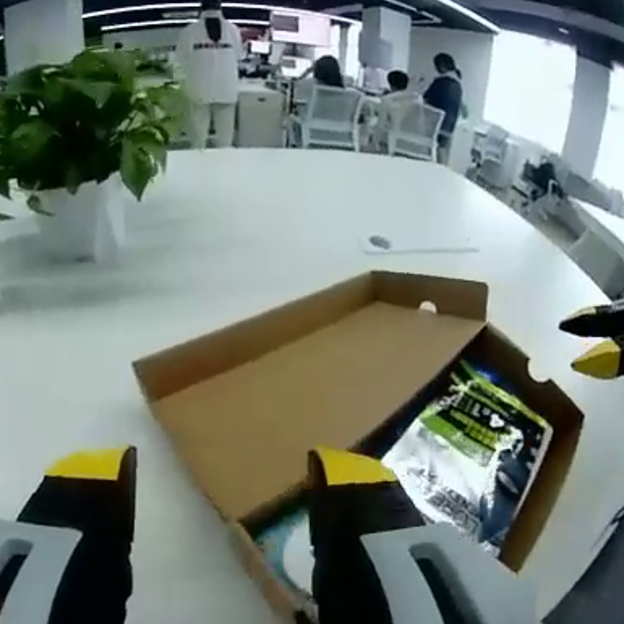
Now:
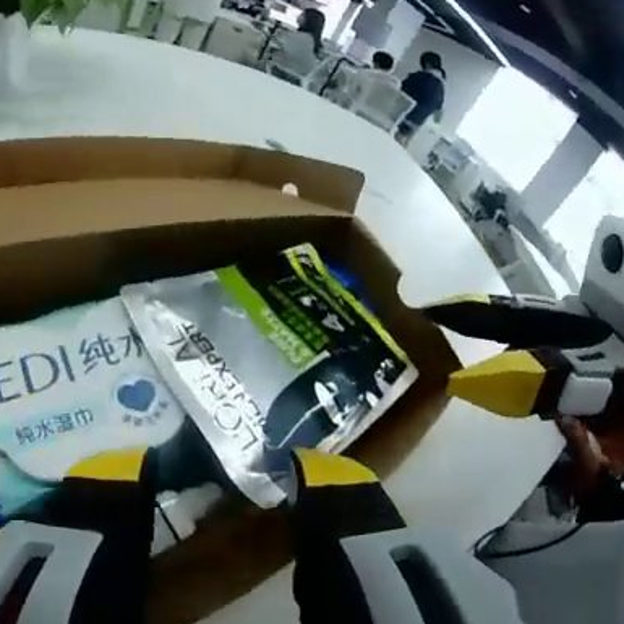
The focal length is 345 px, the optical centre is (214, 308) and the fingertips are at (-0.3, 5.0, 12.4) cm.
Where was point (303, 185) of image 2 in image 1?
[440, 302]
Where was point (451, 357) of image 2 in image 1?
[571, 409]
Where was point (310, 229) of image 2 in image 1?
[463, 351]
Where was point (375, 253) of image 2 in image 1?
[507, 348]
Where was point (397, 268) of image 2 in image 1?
[525, 354]
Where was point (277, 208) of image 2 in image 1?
[439, 346]
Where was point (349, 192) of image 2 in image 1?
[480, 302]
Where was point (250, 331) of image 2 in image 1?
[455, 456]
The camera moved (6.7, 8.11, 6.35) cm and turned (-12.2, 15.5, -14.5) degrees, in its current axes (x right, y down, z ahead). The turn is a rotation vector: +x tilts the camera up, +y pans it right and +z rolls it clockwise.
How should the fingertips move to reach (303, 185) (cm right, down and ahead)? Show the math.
In image 1: (440, 302)
Lens distortion: too large to triangulate
Estimated depth ~ 29.0 cm
Right of the camera ~ 8.1 cm
Down from the camera ~ -11.0 cm
Offset = (right, down, depth) - fingertips = (8.1, -11.0, 29.0) - (-0.3, 5.0, 12.4) = (8.4, -16.0, 16.6) cm
Between the fingers? no
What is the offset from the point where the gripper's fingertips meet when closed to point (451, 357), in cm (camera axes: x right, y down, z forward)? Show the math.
In image 1: (571, 409)
Lens distortion: too large to triangulate
Estimated depth ~ 19.9 cm
Right of the camera ~ 16.7 cm
Down from the camera ~ 3.5 cm
Offset = (right, down, depth) - fingertips = (16.7, 3.5, 19.9) - (-0.3, 5.0, 12.4) = (17.0, -1.5, 7.5) cm
Between the fingers? no
